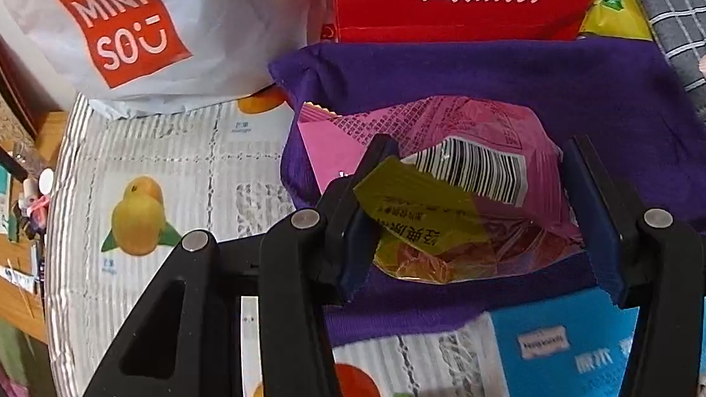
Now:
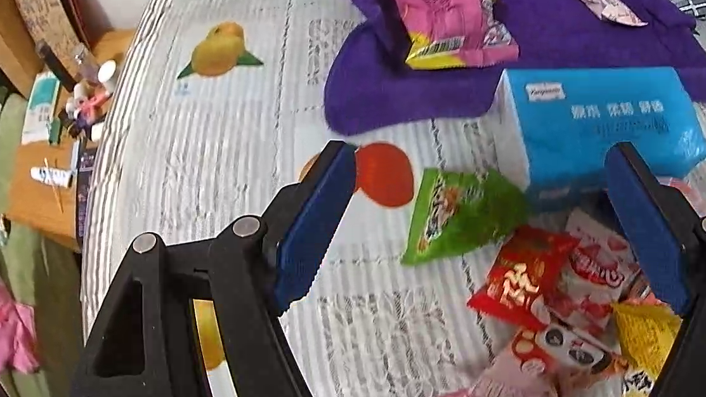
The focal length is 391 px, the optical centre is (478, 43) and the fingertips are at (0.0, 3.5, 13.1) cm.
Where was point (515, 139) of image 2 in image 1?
[500, 385]
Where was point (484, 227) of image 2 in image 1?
out of view
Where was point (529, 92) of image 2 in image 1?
[523, 345]
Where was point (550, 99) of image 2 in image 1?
[550, 353]
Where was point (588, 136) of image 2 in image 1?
[594, 388]
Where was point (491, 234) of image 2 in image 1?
out of view
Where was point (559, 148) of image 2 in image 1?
out of view
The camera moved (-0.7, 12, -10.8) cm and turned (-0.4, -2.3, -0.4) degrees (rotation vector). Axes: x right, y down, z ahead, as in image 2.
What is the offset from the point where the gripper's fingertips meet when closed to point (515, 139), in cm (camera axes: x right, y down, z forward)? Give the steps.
In image 1: (500, 385)
Lens distortion: too large to triangulate
Depth ~ 24.6 cm
Right of the camera ~ 2.3 cm
Down from the camera ~ 6.2 cm
From the fingertips = (right, down, depth) - fingertips = (2.3, 6.2, 24.6) - (0.0, 3.5, 13.1) = (2.3, 2.7, 11.5) cm
Would the fingertips close on that exact spot? no
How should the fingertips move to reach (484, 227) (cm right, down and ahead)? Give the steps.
In image 1: out of view, so can't triangulate
Depth ~ 21.1 cm
Right of the camera ~ 0.3 cm
Down from the camera ~ 10.8 cm
From the fingertips = (right, down, depth) - fingertips = (0.3, 10.8, 21.1) - (0.0, 3.5, 13.1) = (0.3, 7.3, 8.0) cm
Would the fingertips close on that exact spot? no
